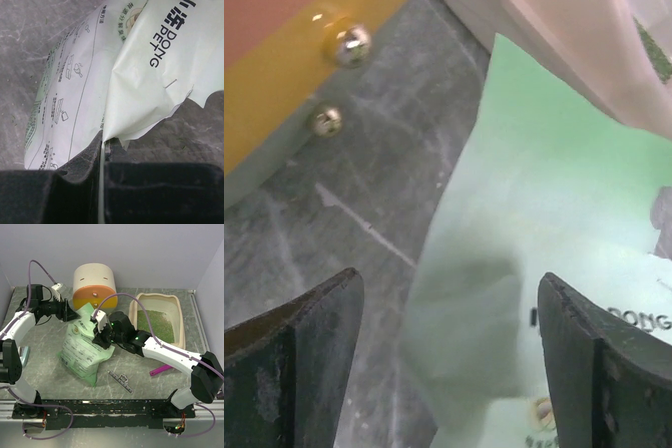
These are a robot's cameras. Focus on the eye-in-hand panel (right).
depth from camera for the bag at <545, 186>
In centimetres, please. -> Roughly 16.9 cm.
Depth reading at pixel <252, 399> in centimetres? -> Roughly 7.5 cm.
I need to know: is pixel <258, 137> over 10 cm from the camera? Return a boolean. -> True
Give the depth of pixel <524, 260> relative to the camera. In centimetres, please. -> Roughly 16.6 cm.
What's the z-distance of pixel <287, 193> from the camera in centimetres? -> Roughly 31.8 cm.
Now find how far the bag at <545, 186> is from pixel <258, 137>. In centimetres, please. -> Roughly 14.3 cm.
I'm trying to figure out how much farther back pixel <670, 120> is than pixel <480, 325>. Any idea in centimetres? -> Roughly 19.3 cm.
